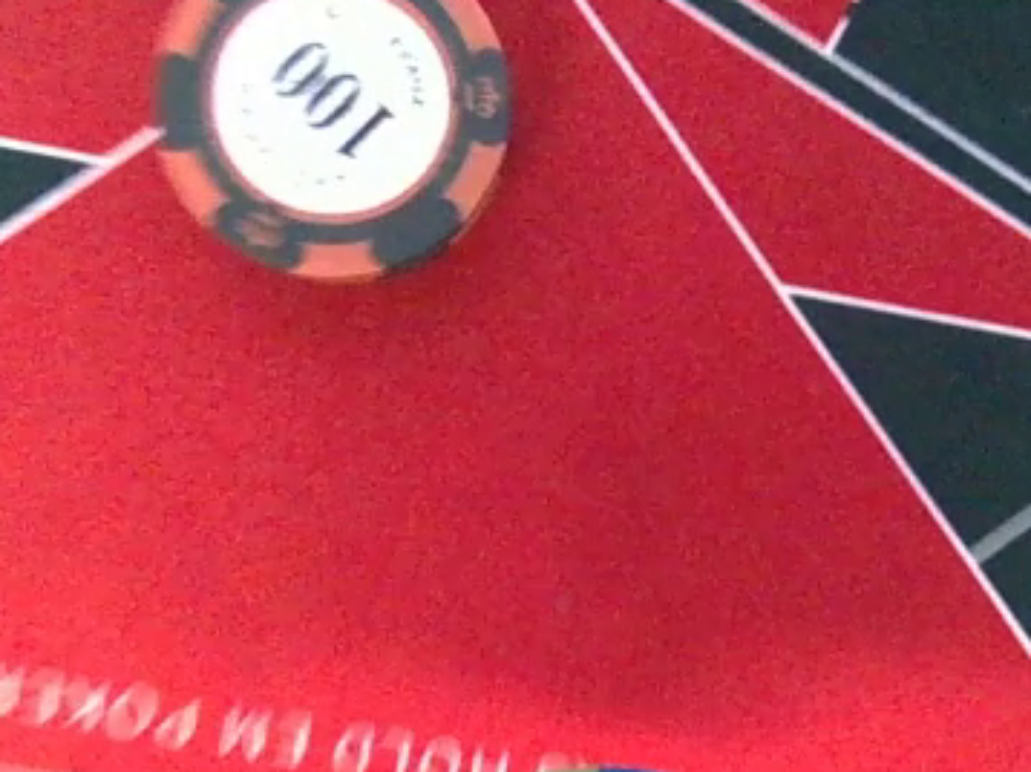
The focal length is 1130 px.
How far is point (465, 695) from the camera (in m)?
0.141
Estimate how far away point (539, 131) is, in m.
0.141
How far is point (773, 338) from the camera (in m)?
0.143
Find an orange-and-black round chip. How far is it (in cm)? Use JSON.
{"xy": [335, 82], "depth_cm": 12.6}
